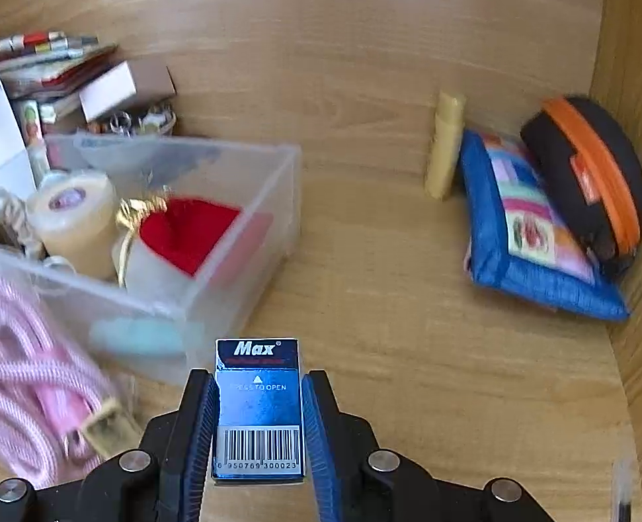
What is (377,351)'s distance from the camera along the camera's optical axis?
0.24 meters

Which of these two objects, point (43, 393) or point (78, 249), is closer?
point (43, 393)

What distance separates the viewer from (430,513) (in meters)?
0.06

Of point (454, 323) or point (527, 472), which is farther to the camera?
point (454, 323)

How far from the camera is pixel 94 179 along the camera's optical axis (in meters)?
0.26

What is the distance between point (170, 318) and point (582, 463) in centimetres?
24.1

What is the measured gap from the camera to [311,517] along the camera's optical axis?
0.16m

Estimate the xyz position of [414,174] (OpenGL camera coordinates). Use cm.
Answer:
(10.0, 9.1, -42.1)

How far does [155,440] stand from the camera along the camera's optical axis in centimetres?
7.7

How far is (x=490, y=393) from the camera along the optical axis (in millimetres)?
223

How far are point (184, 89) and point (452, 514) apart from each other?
1.462 feet

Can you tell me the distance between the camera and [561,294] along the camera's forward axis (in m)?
0.23

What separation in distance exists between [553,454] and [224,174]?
0.966ft

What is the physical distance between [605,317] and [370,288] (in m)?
0.17

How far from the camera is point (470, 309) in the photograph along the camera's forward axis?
0.910 ft

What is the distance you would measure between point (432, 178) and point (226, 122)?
223 millimetres

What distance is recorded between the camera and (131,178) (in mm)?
324

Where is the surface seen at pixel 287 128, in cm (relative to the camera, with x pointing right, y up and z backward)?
(-3.2, 13.9, -41.5)

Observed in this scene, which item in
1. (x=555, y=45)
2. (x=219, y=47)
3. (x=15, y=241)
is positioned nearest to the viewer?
(x=15, y=241)

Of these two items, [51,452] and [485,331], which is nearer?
[51,452]

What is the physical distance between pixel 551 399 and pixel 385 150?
0.945ft

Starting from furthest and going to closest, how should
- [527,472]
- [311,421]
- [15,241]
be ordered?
1. [15,241]
2. [527,472]
3. [311,421]

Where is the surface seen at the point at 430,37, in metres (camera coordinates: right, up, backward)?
(0.109, 0.207, -0.332)
